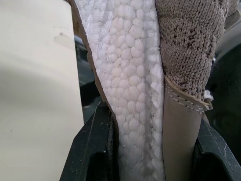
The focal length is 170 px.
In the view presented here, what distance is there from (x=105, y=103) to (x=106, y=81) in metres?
0.012

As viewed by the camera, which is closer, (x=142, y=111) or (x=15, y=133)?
(x=142, y=111)

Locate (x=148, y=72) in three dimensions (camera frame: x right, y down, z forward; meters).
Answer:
(0.010, -0.006, 0.061)

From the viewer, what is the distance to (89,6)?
0.226 ft

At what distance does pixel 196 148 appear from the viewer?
0.193ft

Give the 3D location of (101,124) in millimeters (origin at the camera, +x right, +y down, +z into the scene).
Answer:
(-7, 13, 65)

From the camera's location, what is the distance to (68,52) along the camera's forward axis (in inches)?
17.07

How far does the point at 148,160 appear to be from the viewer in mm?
63

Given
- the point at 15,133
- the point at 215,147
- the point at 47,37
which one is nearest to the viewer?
the point at 215,147

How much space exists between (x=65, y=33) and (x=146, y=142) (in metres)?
0.492

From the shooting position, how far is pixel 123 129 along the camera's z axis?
65 mm

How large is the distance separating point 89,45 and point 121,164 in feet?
0.158

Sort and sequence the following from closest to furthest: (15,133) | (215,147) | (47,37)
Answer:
(215,147), (15,133), (47,37)

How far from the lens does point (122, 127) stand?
6.5 centimetres

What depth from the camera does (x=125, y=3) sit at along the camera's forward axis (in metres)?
0.063

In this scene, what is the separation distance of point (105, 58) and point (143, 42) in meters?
0.016

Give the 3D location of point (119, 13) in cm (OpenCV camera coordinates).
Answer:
(0.0, -2.9, 6.4)

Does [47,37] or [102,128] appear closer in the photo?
[102,128]

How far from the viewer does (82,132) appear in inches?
2.49

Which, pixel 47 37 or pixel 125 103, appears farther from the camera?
pixel 47 37

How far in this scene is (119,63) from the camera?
64 mm
